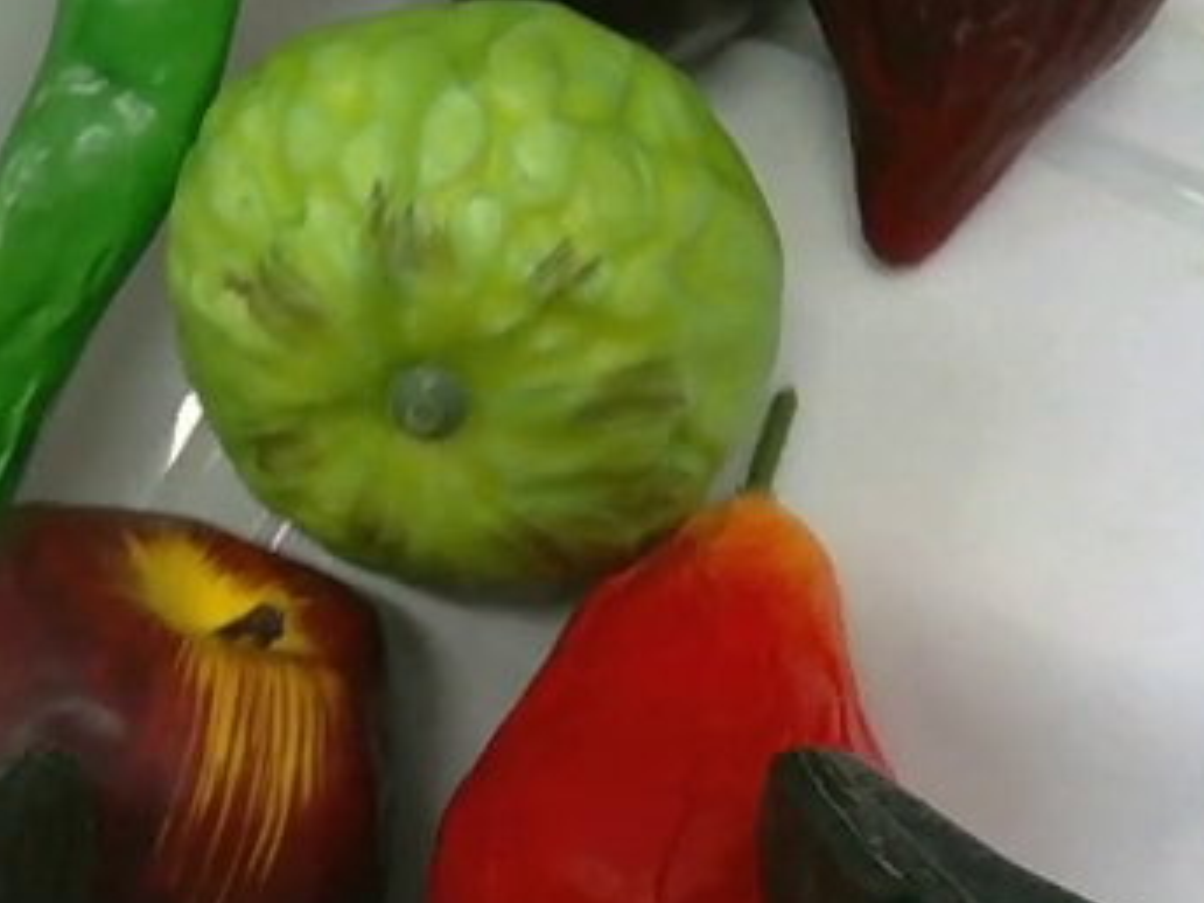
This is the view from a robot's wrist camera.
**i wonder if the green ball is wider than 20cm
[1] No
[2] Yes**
[1] No

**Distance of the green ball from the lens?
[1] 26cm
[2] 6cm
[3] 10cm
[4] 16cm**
[4] 16cm

